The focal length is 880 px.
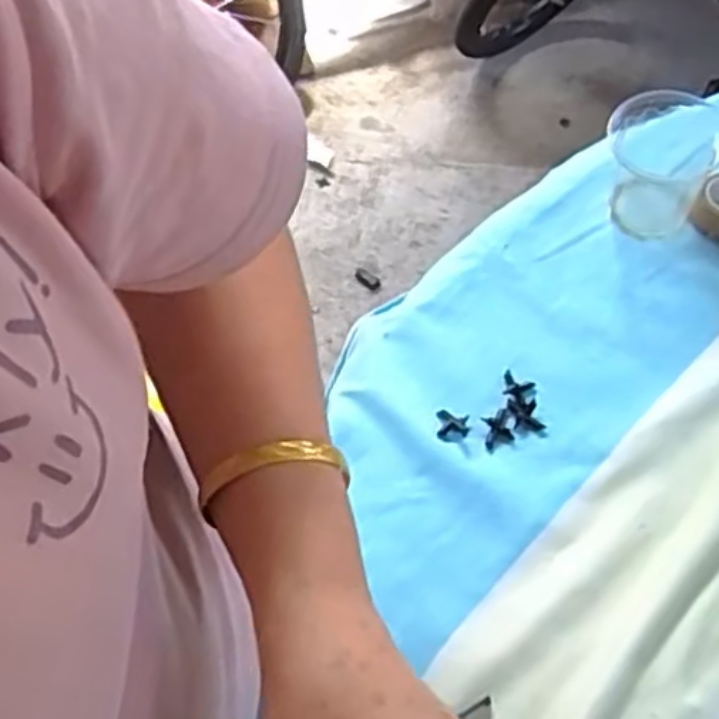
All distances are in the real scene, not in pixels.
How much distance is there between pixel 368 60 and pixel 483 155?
419mm

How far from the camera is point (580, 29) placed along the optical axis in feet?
6.55

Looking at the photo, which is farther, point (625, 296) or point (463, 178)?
point (463, 178)

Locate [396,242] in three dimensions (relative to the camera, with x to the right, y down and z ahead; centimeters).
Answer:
(7.3, -22.5, 167.9)

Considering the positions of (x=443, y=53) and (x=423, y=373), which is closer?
(x=423, y=373)

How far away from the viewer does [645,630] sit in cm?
46.4

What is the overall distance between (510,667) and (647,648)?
7.3cm

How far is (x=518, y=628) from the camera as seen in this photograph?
46.9 cm

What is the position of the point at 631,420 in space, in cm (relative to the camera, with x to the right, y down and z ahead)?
(16.2, 3.6, 51.9)

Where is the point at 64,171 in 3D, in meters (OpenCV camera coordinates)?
(-0.067, -0.043, 0.203)

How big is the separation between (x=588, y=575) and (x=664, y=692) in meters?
0.07

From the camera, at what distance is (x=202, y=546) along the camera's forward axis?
1.149 feet

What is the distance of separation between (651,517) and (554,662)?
0.10 meters

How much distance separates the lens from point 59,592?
0.670 feet

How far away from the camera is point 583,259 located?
57.7cm

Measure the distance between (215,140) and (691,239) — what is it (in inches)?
16.71

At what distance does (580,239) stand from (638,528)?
20.3cm

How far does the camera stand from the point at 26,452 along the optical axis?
193 mm

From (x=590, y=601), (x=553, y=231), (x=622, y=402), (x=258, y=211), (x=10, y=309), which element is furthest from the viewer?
(x=553, y=231)

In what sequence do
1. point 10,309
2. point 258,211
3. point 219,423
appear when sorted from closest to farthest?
point 10,309 < point 258,211 < point 219,423

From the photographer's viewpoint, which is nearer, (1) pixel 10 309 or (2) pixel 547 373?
(1) pixel 10 309

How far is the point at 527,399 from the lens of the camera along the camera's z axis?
531 mm

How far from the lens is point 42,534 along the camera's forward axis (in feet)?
0.65
